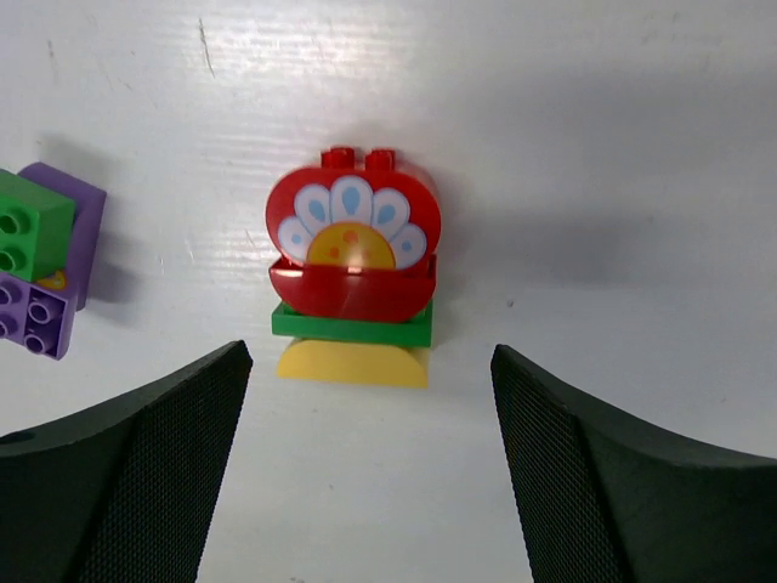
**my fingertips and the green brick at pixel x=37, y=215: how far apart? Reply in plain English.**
My estimate: 135 mm.

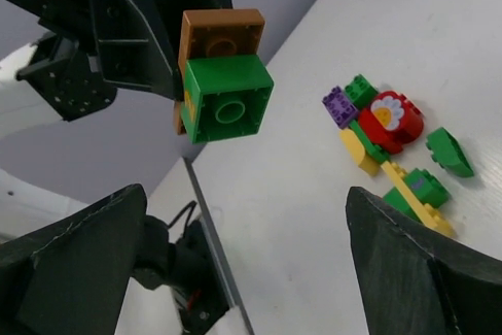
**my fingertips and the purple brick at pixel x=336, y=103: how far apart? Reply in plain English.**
My estimate: 398 mm.

